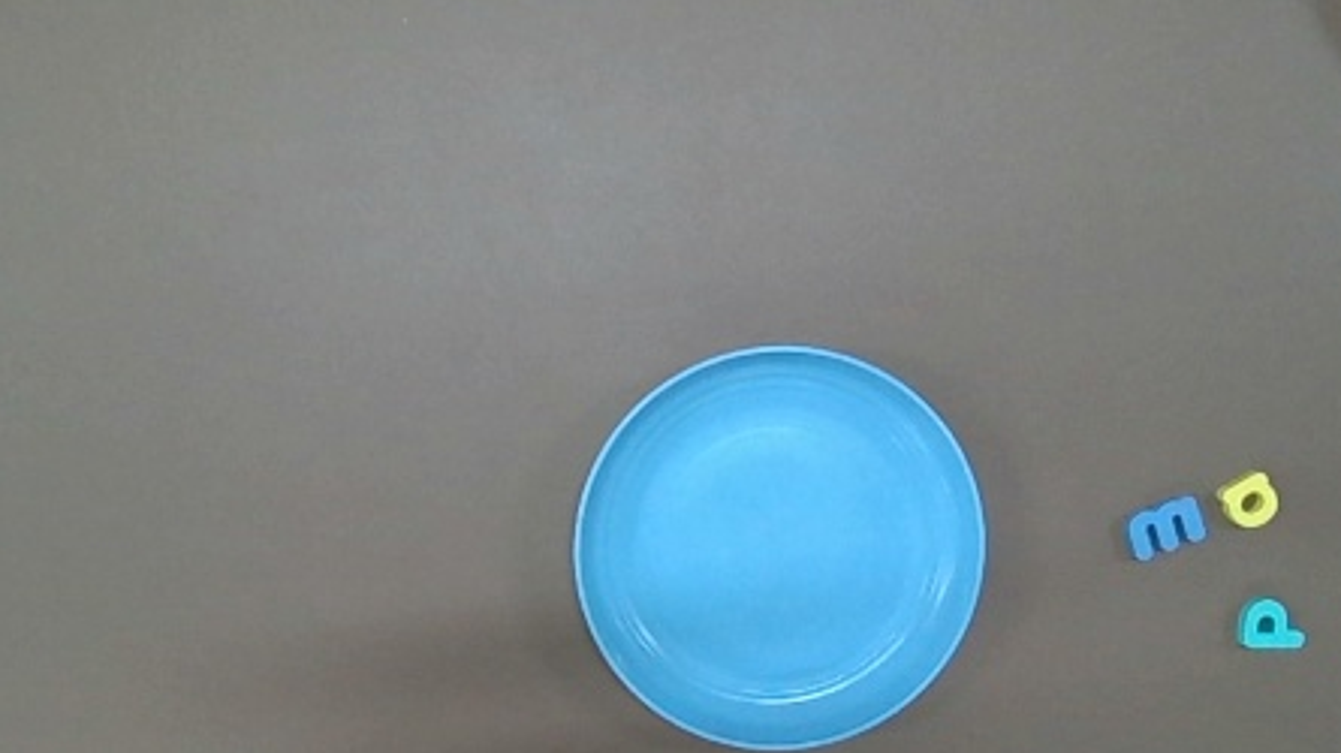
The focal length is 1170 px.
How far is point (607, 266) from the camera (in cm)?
56.6
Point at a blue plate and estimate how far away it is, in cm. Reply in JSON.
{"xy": [778, 528], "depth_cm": 57.7}
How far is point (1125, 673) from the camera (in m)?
0.594
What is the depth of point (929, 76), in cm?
55.4
